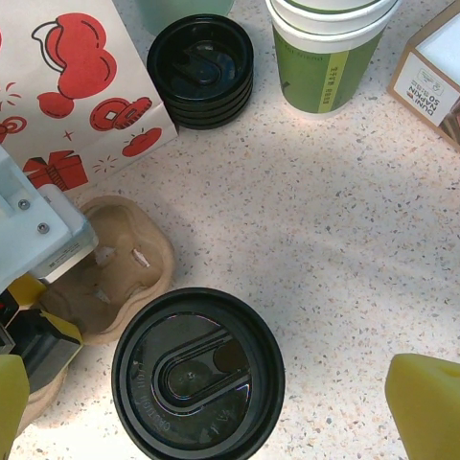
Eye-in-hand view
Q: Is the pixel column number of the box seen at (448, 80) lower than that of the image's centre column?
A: no
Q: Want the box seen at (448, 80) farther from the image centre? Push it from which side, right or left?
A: left
